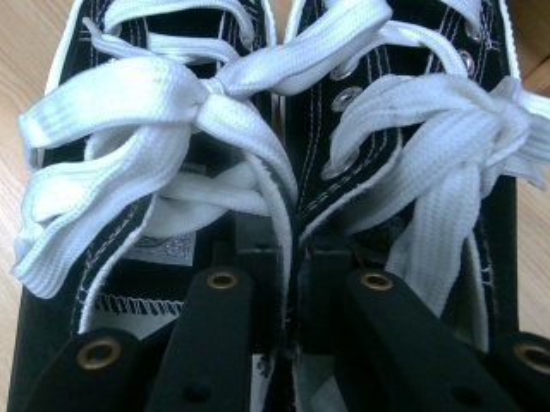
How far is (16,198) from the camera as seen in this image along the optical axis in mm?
179

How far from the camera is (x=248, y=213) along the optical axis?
0.097m

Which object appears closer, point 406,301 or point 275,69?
point 406,301

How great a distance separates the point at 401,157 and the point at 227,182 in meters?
0.043

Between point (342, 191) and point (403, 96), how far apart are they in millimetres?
26

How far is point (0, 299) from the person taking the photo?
167 mm

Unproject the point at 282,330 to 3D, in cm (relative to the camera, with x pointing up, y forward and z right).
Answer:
(-2.8, 8.6, 0.2)

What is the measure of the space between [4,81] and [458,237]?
0.231m

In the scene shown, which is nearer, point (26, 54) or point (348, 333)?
point (348, 333)

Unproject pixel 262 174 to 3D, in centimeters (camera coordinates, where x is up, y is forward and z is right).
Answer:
(0.8, 9.0, -0.3)

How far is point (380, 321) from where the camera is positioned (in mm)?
63

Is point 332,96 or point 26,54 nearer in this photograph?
point 332,96

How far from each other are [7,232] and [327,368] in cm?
17.3

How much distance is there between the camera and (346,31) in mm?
94

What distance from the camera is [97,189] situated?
8.1 centimetres

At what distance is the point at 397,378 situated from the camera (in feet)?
0.174

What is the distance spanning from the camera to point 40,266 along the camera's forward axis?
0.283 ft

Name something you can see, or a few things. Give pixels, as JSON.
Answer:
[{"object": "small silver-grey label", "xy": [162, 249]}]
